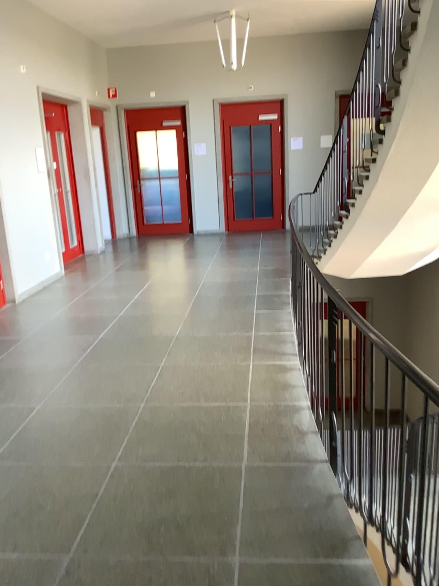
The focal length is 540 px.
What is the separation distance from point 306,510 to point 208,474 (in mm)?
534

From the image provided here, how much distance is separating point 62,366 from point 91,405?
0.76 m

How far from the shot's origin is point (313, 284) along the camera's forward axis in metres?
3.40

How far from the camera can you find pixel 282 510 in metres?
2.44

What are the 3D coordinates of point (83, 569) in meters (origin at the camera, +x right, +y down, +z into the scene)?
(-0.53, 1.08, 2.14)

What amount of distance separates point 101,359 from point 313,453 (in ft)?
6.69

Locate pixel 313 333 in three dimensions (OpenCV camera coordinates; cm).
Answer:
(57, 25, 330)

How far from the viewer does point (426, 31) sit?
3.10 meters

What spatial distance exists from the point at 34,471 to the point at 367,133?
11.7ft

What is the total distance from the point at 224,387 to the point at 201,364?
448mm

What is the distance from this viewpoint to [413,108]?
3.71 m

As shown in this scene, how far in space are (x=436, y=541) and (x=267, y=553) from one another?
2.23ft

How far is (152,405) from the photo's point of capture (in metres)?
3.51

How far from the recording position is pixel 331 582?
202 cm

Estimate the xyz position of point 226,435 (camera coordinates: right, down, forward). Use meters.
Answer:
(0.04, 0.81, 3.10)

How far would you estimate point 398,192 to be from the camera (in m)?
4.76

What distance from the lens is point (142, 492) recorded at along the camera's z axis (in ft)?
8.53

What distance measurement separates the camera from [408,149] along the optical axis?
4.16m

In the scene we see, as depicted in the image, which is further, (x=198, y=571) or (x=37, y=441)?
(x=37, y=441)
